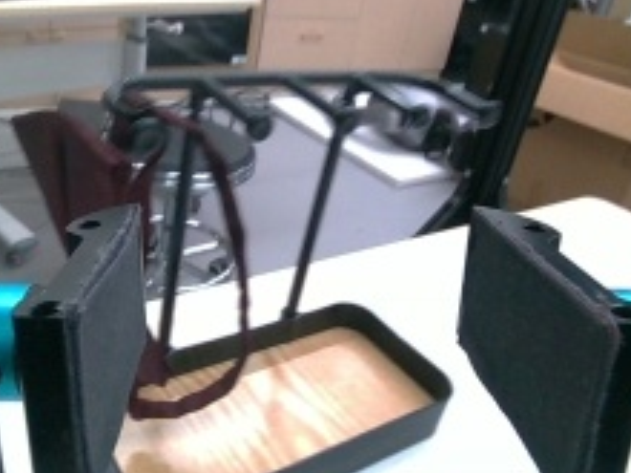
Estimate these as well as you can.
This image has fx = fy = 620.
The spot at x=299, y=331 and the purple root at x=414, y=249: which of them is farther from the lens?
Can't see any purple root.
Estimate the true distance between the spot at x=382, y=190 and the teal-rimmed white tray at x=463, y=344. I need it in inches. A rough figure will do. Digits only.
Not in frame.
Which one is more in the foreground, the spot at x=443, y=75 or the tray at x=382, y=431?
tray at x=382, y=431
